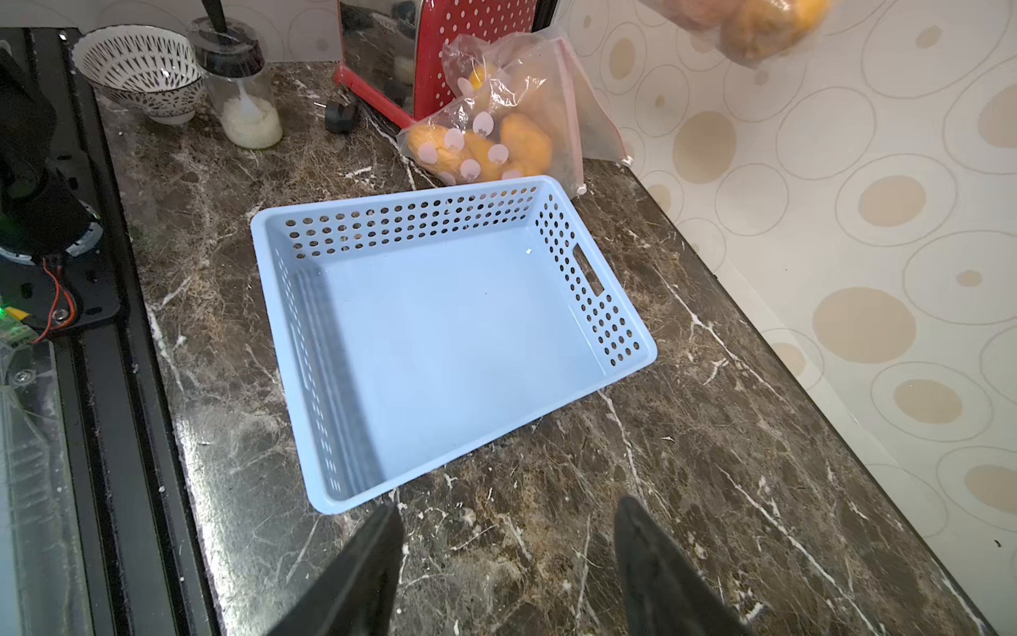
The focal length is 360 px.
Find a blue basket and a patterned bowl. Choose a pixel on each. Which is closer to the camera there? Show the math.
Blue basket: pixel (406, 200), depth ≈ 37.7 cm
Patterned bowl: pixel (139, 67), depth ≈ 41.8 cm
Compare the depths: 37.7 < 41.8
Answer: blue basket
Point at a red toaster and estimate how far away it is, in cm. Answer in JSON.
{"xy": [433, 54], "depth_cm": 42.9}
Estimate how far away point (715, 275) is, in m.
0.62
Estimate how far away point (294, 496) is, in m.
0.30
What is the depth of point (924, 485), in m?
0.49
